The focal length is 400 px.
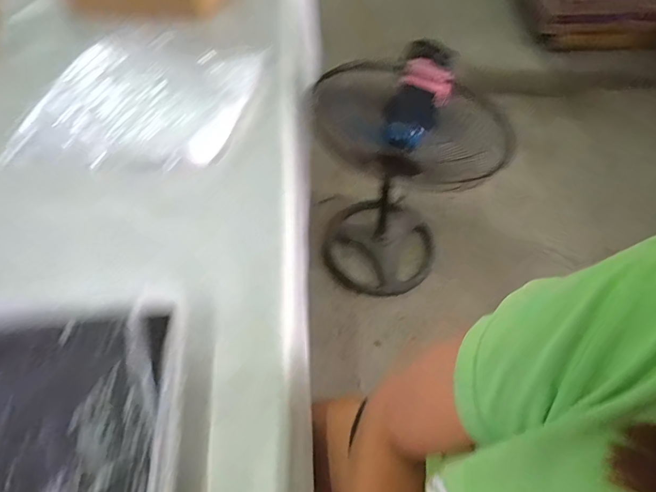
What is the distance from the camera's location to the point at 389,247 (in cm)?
144.4

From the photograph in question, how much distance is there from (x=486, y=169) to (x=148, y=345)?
78.4cm

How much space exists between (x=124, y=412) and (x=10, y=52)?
0.827 m

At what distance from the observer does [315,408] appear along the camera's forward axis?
23.08 inches

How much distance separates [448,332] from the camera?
1379 mm

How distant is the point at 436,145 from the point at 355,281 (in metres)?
0.730

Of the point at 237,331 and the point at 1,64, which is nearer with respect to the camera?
the point at 237,331

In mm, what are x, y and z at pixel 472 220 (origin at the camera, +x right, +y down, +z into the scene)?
(577, -100, 1537)

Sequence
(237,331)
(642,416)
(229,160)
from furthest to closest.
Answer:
(229,160), (237,331), (642,416)

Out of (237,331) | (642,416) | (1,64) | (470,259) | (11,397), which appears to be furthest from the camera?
(470,259)

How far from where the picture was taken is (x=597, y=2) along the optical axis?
1.991 m

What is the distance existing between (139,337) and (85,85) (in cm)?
44.7

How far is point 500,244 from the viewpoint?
1.546m

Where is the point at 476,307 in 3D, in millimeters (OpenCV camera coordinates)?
(558, 229, 1452)

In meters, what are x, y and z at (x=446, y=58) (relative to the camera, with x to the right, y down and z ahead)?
(0.258, -0.403, 0.840)

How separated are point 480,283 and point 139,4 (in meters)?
1.349

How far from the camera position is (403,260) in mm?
1455

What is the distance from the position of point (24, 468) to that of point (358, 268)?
4.044ft

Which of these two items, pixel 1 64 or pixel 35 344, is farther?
pixel 1 64

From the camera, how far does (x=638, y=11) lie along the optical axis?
195.2 cm

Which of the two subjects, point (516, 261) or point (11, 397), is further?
point (516, 261)

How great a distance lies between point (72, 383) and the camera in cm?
34.7

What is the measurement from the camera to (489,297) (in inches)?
59.09
